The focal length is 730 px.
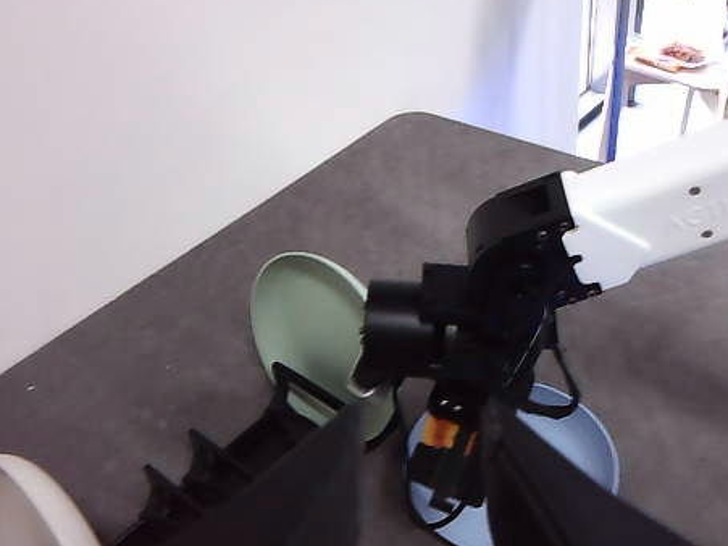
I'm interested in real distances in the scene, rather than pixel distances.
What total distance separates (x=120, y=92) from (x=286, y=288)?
333 mm

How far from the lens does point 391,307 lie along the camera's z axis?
501mm

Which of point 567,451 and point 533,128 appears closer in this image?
point 567,451

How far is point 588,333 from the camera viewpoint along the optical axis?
2.681 ft

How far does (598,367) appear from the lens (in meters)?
0.777

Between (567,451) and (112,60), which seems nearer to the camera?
(567,451)

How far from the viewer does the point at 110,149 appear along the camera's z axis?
895mm

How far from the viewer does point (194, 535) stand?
0.289ft

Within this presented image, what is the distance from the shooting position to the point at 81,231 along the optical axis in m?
0.908

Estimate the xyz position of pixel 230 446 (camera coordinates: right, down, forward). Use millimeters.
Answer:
(-132, 173, 741)

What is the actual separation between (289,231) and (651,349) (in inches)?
20.23

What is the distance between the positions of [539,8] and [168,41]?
92.2cm

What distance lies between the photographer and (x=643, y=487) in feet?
2.171

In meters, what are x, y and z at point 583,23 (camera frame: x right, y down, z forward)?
(0.520, -0.592, 1.710)

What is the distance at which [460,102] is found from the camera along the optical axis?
1.432m

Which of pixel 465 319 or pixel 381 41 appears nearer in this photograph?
pixel 465 319

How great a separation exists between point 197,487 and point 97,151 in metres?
0.417
